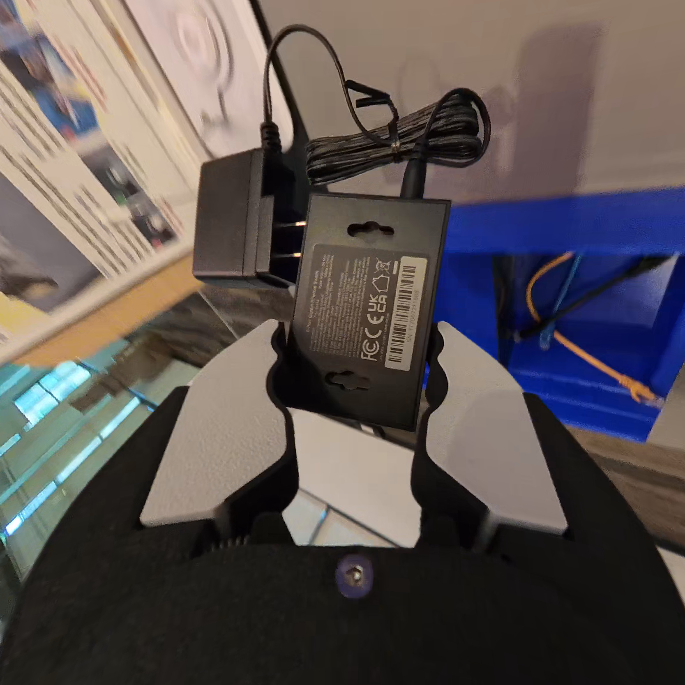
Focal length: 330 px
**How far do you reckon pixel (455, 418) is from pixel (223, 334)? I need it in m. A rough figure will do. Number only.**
3.57

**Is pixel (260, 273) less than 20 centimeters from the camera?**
Yes

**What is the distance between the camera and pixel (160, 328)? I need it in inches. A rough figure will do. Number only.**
182

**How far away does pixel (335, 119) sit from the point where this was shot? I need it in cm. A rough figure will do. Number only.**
34

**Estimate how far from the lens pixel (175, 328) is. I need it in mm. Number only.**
4246

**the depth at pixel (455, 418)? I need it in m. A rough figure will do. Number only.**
0.08

